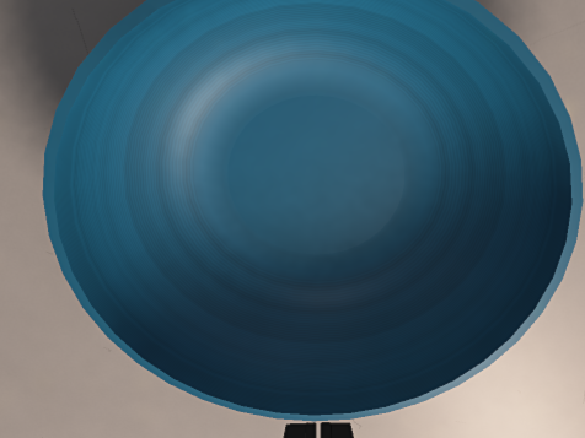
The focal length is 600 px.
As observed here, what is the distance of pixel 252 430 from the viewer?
277 millimetres

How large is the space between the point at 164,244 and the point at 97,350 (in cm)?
7.4

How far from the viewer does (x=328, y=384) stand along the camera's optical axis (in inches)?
8.58

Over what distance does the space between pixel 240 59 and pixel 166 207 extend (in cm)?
5.8

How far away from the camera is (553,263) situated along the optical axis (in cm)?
17.6

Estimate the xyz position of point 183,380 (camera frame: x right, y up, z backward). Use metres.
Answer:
(-0.037, -0.055, -0.206)

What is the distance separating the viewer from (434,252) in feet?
0.70

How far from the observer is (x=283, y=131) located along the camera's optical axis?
0.650 ft

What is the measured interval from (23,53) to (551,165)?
0.536 feet

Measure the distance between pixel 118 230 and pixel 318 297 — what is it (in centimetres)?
7.6

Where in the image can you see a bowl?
(312, 187)

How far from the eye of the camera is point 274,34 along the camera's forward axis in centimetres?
17.6

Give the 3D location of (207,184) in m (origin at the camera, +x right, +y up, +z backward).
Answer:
(-0.029, 0.012, -0.209)

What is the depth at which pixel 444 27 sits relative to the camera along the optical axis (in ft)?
0.52

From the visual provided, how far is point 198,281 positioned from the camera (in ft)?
0.72
